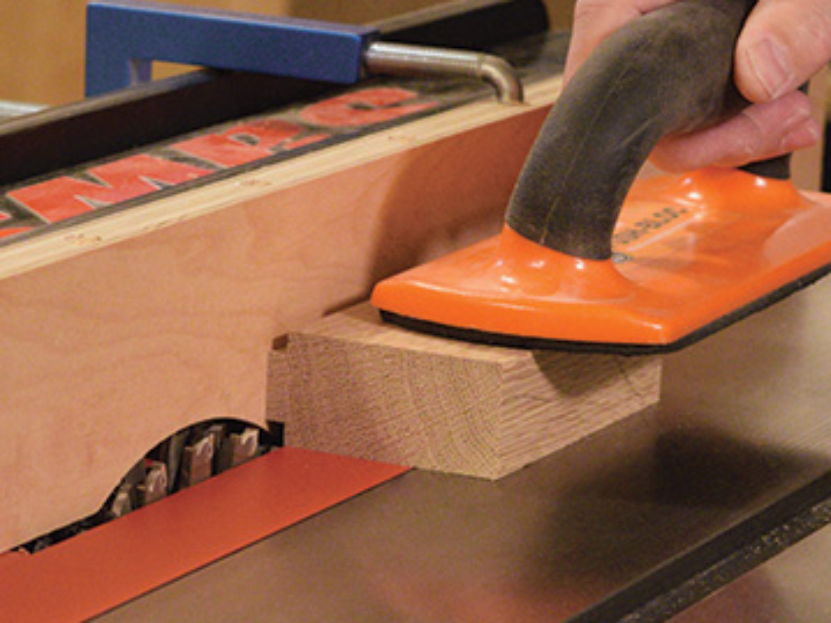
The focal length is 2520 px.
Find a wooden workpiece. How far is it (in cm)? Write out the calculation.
Position in the image: (443, 397)
Edge pixels: (271, 387), (656, 401)
Apparent span = √((656 − 271)² + (401 − 387)²) = 385 px
True span ≈ 12.3 cm
Distance = focal length × true span / apparent span = 2520 × 12.3 / 385 = 80.5 cm
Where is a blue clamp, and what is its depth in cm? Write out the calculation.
Position in the image: (214, 42)
Edge pixels: (86, 40), (366, 47)
Apparent span = √((366 − 86)² + (47 − 40)²) = 280 px
True span ≈ 10.7 cm
Distance = focal length × true span / apparent span = 2520 × 10.7 / 280 = 96.3 cm
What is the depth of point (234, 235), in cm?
79.4
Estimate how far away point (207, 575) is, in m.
0.728
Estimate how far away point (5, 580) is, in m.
0.724
